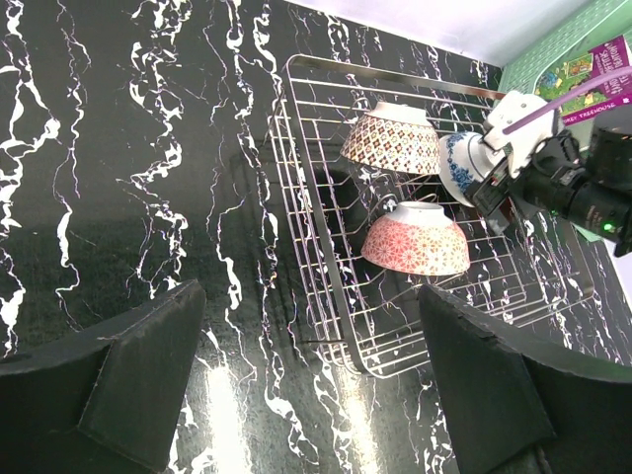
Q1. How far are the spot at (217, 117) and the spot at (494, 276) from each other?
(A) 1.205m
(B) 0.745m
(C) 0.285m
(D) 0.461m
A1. (D) 0.461m

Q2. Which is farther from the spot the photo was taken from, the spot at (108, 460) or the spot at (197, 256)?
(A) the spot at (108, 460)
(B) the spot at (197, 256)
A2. (B) the spot at (197, 256)

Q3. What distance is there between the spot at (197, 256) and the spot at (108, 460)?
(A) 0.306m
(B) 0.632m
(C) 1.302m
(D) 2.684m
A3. (A) 0.306m

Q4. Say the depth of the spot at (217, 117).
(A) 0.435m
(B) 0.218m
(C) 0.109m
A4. (A) 0.435m

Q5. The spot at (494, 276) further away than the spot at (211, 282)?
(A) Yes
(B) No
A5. (A) Yes

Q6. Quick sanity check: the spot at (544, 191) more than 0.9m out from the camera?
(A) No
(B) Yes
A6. (A) No

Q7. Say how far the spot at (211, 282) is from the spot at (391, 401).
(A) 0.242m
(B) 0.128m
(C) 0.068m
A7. (A) 0.242m

